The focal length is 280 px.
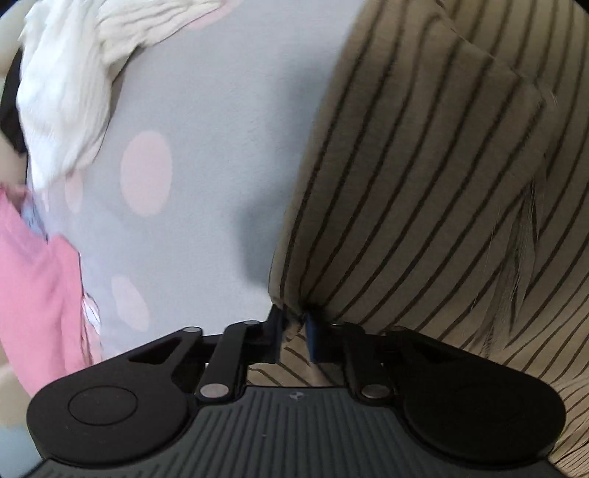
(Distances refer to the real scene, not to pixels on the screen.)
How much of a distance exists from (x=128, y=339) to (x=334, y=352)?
0.25 m

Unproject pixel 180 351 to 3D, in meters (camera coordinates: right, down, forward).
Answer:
(-0.036, 0.032, 0.077)

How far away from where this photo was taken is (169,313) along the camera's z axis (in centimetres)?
18.5

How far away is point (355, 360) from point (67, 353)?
0.48 metres

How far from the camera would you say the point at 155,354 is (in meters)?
0.08

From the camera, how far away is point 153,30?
121 mm

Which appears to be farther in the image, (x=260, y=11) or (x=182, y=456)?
(x=260, y=11)

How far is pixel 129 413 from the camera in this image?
0.05 m

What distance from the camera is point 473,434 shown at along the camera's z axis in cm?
4.0

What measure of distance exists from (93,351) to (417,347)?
457 millimetres

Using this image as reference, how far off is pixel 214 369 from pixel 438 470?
6.1 centimetres

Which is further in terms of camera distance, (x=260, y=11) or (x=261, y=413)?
(x=260, y=11)

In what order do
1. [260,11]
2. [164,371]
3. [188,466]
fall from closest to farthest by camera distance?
[188,466] < [164,371] < [260,11]

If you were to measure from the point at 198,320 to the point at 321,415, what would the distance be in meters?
0.14

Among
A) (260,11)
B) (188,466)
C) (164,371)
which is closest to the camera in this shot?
(188,466)

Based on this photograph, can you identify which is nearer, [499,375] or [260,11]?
[499,375]

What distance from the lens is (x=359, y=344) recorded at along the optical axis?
8.6cm

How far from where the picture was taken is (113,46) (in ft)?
0.42

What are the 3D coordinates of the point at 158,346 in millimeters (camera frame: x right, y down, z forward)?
(-46, 32, 81)

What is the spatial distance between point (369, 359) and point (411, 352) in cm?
1.4

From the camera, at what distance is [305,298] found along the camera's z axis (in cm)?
13.8

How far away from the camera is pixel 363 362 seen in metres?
0.07

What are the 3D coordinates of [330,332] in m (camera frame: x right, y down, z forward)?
(0.013, 0.031, 0.102)
